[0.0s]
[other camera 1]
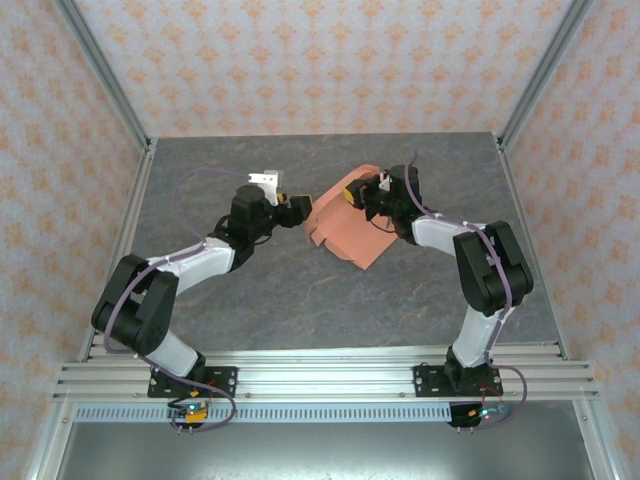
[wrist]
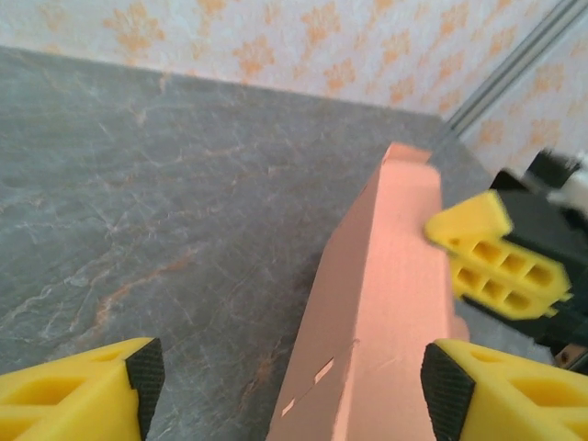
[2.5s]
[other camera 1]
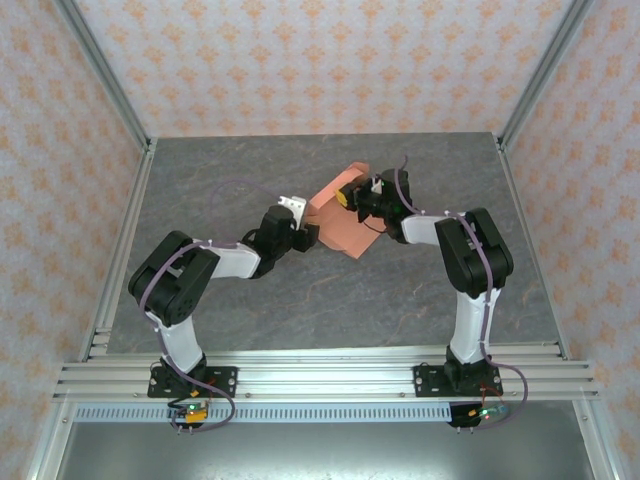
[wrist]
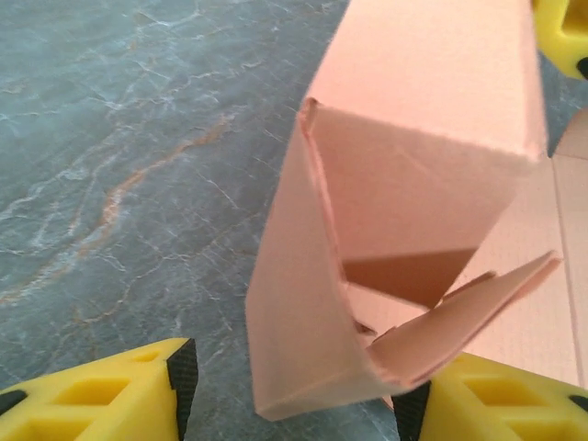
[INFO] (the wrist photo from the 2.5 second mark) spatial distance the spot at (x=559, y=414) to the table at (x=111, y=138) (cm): 19.9
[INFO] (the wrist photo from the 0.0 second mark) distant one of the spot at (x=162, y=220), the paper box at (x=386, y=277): spot at (x=162, y=220)
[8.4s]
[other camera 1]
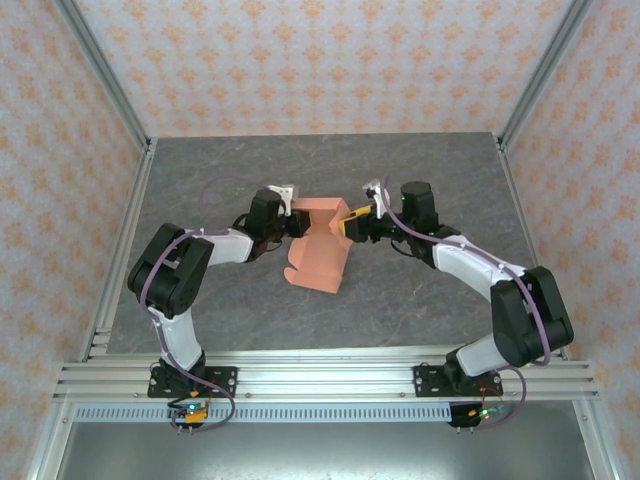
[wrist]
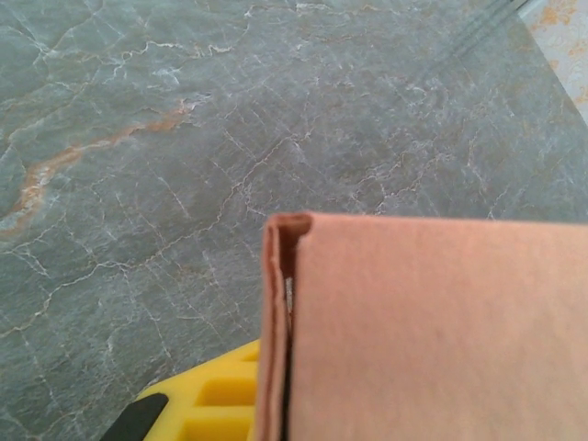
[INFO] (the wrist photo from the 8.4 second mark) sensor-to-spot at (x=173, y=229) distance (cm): 15.2
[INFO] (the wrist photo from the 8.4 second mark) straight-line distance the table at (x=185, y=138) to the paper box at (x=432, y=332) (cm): 15.0
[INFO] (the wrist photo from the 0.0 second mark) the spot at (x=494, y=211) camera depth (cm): 16.9
